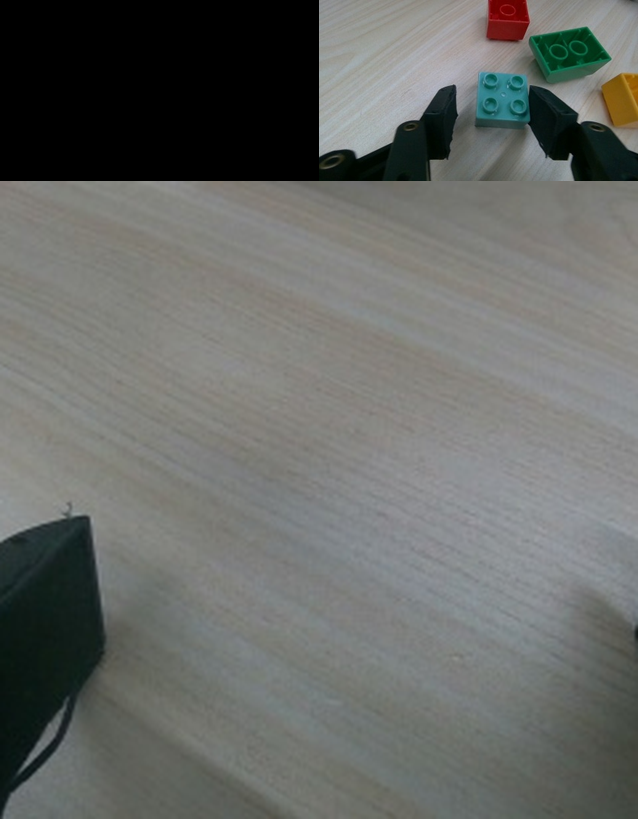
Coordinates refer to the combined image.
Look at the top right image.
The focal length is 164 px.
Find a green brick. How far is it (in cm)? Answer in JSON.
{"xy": [569, 54], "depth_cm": 11.8}
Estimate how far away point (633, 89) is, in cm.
11.0
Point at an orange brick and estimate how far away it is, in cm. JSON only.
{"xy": [622, 99], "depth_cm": 10.5}
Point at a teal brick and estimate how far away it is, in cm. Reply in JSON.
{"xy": [502, 101], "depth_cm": 9.2}
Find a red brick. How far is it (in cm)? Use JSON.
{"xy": [508, 19], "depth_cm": 13.2}
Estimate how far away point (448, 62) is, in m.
0.13
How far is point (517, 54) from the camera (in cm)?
14.0
